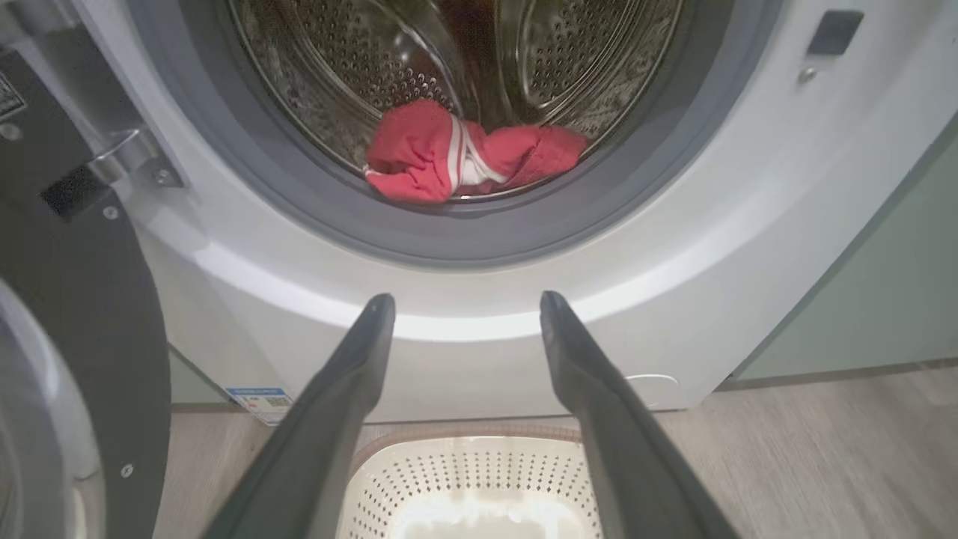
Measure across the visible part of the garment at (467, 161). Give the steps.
True size: about 16.2 cm
Edges: (373, 142), (543, 177)
Size in the image = sqrt((543 - 373)^2 + (177 - 142)^2) = 174 px
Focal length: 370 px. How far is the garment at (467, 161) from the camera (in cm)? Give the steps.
Depth = focal length * true size / size in the image = 370 * 16.2 / 174 = 34.4 cm
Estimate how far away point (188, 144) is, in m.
0.23
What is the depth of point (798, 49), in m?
0.20
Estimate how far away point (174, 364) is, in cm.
42.6
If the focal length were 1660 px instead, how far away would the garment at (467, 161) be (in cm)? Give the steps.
Depth = focal length * true size / size in the image = 1660 * 16.2 / 174 = 154.6 cm
